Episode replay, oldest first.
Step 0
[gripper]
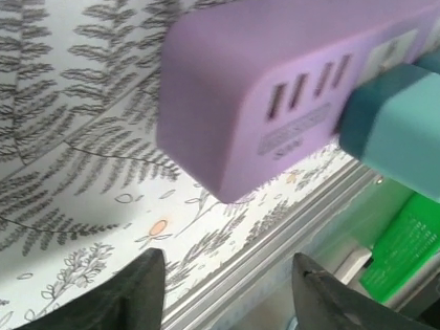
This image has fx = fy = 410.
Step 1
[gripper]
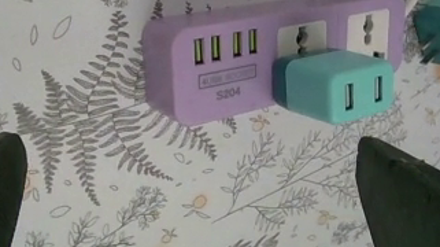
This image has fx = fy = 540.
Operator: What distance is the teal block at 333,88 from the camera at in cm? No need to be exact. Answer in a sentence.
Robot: The depth at the teal block at 333,88 is 24 cm.
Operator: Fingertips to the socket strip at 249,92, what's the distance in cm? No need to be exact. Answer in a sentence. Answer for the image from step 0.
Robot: The Euclidean distance from the gripper fingertips to the socket strip at 249,92 is 7 cm.
